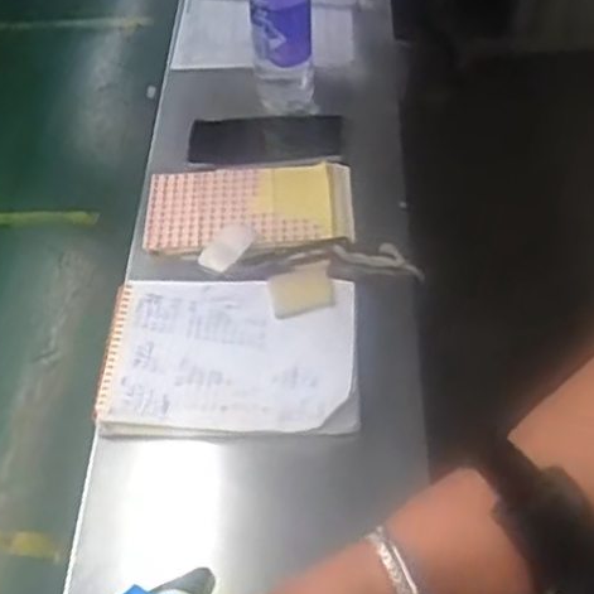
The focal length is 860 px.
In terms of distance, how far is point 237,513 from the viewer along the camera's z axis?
64.5cm

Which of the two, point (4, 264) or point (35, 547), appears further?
point (4, 264)

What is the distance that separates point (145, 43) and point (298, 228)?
38.4 centimetres

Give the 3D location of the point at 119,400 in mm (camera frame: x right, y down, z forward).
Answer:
(-145, 84, 700)

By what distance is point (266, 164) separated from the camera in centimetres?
91.3

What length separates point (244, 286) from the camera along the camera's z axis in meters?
0.770

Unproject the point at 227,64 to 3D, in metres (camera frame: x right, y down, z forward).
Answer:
(-0.078, -0.262, 0.959)

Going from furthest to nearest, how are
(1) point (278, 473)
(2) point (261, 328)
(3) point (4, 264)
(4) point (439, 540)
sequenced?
(3) point (4, 264), (2) point (261, 328), (1) point (278, 473), (4) point (439, 540)

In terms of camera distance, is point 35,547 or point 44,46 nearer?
point 35,547

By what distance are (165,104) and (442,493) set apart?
657 millimetres

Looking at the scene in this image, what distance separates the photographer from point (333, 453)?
672mm

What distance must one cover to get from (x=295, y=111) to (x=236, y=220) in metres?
0.166

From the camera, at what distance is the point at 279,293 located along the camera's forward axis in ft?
2.487

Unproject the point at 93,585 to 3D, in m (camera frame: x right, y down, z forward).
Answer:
(-0.146, 0.207, 0.624)

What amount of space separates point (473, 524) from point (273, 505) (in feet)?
0.942

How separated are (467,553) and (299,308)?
386 mm

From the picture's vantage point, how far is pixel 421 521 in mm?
391

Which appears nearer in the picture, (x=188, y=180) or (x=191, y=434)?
(x=191, y=434)

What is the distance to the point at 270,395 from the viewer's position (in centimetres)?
69.8

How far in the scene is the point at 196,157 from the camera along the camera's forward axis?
2.953 ft

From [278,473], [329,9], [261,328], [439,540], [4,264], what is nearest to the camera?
[439,540]

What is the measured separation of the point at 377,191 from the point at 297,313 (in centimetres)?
24.6

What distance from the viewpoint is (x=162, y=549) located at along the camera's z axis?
63.4 cm
